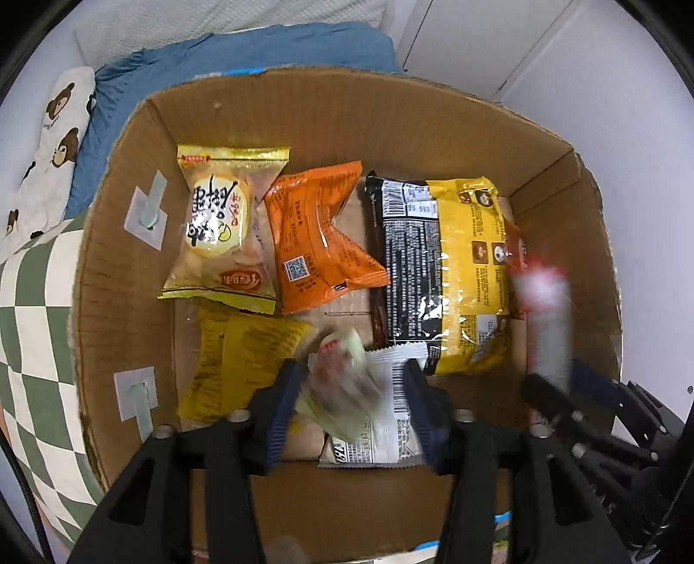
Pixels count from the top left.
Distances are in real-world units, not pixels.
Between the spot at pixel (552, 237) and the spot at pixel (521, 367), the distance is 13 centimeters.
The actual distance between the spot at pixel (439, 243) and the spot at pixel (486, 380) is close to 13 centimeters.
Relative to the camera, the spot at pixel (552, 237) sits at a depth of 19 centimeters.
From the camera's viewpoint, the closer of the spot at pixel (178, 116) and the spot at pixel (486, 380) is the spot at pixel (178, 116).
